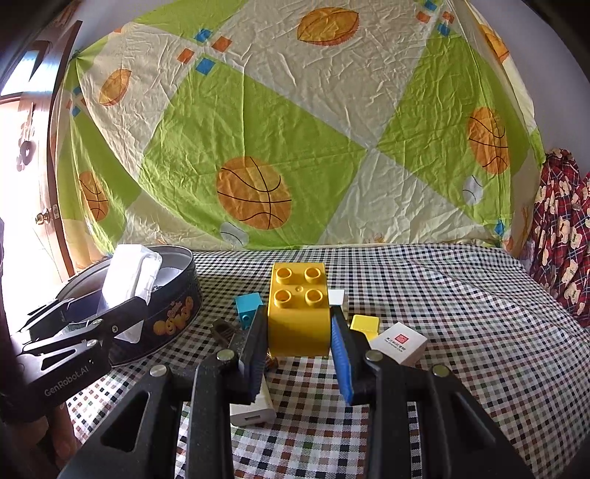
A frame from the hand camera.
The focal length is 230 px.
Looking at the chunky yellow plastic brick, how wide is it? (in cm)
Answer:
Roughly 3.1 cm.
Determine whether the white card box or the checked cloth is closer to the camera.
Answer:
The white card box is nearer.
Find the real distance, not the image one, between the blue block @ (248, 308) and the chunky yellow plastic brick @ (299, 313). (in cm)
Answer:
approx 15.9 cm
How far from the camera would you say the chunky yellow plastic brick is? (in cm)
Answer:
Estimated at 10.9 cm.
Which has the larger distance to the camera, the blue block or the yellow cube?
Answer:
It's the blue block.
